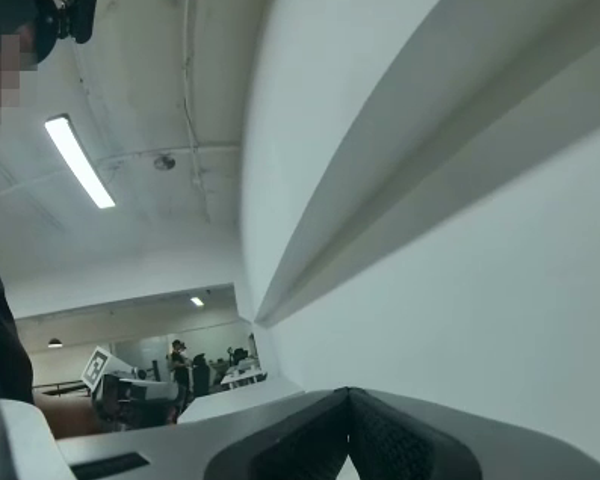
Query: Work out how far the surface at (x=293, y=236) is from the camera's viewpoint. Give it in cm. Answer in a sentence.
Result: The surface at (x=293, y=236) is at a depth of 79.1cm.
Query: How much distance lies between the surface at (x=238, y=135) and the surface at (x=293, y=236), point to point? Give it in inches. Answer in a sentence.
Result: Measured in 3D, the distance from the surface at (x=238, y=135) to the surface at (x=293, y=236) is 83.8in.
